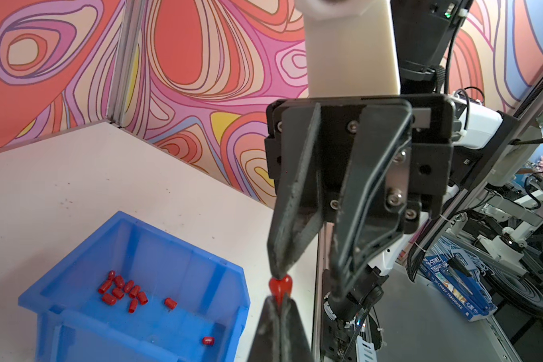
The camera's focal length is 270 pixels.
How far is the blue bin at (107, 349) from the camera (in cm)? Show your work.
Real size ≈ 24.8 cm
Edges: (37, 281), (239, 338)
Apparent size = √((239 − 37)² + (338 − 281)²) = 210 px
Distance from the camera = focal length × real size / apparent size = 270 × 24.8 / 210 = 31.9 cm
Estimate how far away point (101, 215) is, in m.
0.524
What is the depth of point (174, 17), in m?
0.745
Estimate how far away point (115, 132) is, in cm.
77.3
